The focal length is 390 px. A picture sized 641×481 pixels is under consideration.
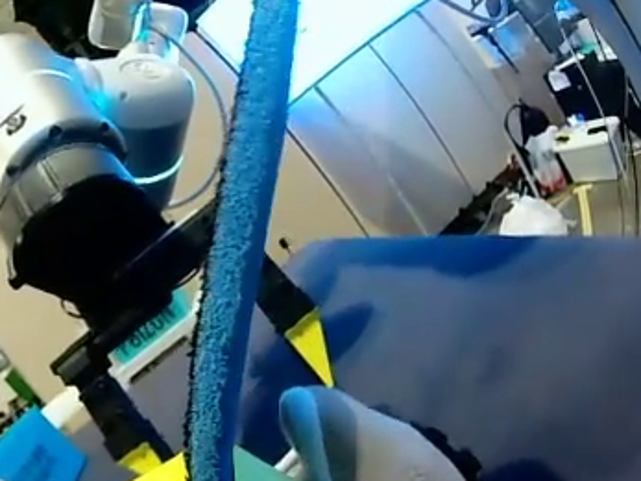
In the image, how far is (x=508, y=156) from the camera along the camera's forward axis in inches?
98.00

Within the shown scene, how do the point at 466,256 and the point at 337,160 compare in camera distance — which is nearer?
the point at 466,256

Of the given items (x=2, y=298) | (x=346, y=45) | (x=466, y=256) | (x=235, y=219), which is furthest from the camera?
(x=2, y=298)

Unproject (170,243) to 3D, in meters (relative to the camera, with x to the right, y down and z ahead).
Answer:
(-0.075, 0.000, 0.187)

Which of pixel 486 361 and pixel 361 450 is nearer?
pixel 361 450

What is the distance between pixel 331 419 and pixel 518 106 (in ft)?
8.739

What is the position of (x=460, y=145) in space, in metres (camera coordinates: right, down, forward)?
(0.934, -0.626, 2.389)

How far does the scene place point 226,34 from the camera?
1766 millimetres

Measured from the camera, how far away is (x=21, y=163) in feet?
0.556

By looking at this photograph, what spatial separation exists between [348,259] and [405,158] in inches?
70.38

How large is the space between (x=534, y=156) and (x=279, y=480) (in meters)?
2.392

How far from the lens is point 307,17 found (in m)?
1.631

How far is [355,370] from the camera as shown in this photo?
33.2 cm

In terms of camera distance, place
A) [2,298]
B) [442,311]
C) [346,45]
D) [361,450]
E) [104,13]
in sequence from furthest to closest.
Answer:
1. [2,298]
2. [346,45]
3. [104,13]
4. [442,311]
5. [361,450]

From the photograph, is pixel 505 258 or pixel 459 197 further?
pixel 459 197

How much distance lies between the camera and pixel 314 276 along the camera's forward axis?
0.685m

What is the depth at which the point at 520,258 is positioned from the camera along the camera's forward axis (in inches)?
12.54

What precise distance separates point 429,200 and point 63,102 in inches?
90.56

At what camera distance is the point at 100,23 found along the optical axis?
499 millimetres

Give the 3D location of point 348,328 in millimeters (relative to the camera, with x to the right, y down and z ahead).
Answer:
(32, 94, 422)

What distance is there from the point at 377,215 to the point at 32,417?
1983 mm

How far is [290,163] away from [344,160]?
12.14 inches

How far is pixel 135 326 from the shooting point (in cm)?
18.7
